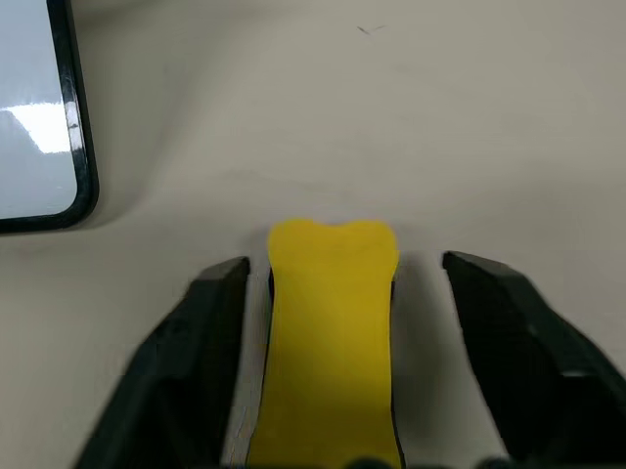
the spot at (178, 136) camera depth - 131 millimetres
the spot at (272, 293) camera depth - 110 millimetres
Distance (the spot at (272, 293), the spot at (252, 269)) - 13 millimetres
